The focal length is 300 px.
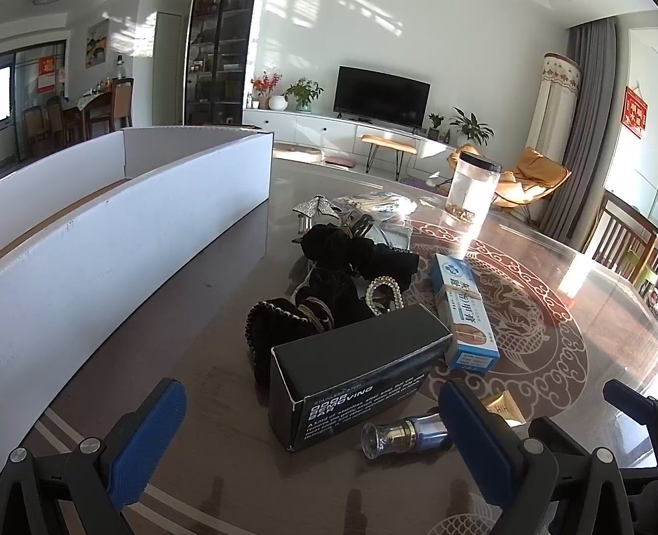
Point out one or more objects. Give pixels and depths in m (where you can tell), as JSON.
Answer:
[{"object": "blue-and-white carton", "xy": [465, 312], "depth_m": 0.244}, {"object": "long white open box", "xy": [88, 268], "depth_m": 0.152}, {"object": "small clear-capped bottle", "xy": [396, 437]}, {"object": "clear jar", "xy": [472, 190]}, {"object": "black carton", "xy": [357, 376], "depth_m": 0.130}, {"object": "pearl-trimmed clip", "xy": [384, 293], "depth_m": 0.232}]

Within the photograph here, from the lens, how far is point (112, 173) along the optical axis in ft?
1.40

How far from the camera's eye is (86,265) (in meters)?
0.15

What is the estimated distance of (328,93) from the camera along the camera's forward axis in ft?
8.89

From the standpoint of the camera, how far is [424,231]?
43.2cm

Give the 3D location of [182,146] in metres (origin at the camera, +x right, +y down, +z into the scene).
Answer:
(-0.224, -0.194, 0.406)

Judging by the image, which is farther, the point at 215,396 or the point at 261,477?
the point at 215,396

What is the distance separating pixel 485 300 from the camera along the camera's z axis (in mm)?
308

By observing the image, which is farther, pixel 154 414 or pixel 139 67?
pixel 139 67

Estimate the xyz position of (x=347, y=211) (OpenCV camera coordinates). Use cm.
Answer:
(2.0, -5.9, 31.8)

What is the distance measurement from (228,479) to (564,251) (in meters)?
0.75

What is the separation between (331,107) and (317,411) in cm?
314.0

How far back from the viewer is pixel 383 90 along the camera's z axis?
2529 mm

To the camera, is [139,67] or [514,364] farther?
[139,67]

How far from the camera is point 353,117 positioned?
277.6 cm

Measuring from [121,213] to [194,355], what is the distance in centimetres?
11.5

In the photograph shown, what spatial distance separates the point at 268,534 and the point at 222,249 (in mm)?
269

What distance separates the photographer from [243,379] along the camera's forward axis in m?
0.18
